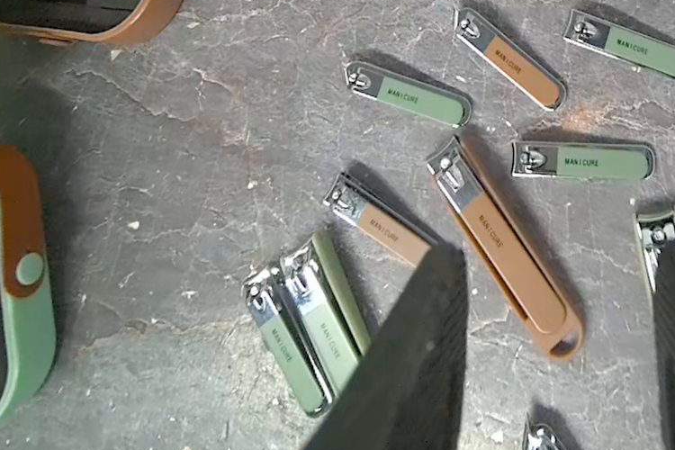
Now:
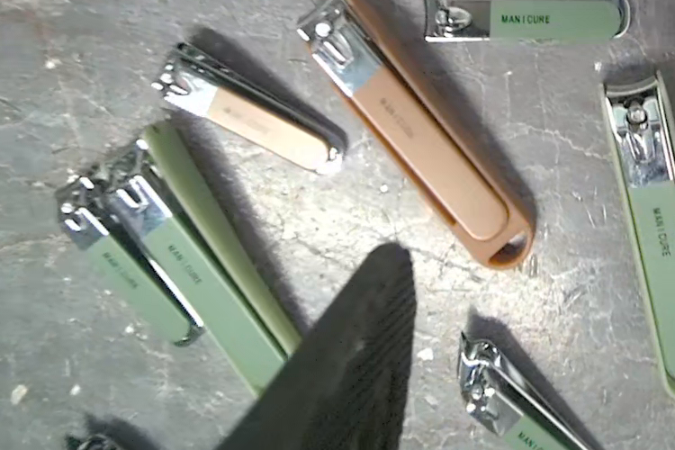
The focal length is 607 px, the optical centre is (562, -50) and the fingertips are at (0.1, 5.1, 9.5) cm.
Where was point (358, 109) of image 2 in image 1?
[463, 222]
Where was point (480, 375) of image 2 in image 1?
out of view
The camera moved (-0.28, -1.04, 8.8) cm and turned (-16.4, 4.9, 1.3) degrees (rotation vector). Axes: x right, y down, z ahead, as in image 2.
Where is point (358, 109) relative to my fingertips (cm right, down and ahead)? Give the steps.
Match in image 1: (463, 222)
Lens distortion: small, but non-square pixels can throw off triangulation
Estimated depth ≈ 16.9 cm
Right of the camera ≈ -5.7 cm
Down from the camera ≈ 4.1 cm
From the fingertips = (right, down, depth) - fingertips = (-5.7, 4.1, 16.9) - (0.1, 5.1, 9.5) = (-5.8, -1.0, 7.4) cm
Is that point where the fingertips would close? no
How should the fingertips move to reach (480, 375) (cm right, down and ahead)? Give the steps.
Match in image 1: out of view, so can't triangulate
Estimated depth ≈ 17.2 cm
Right of the camera ≈ -2.3 cm
Down from the camera ≈ 11.3 cm
From the fingertips = (right, down, depth) - fingertips = (-2.3, 11.3, 17.2) - (0.1, 5.1, 9.5) = (-2.4, 6.2, 7.7) cm
Is that point where the fingertips would close? no
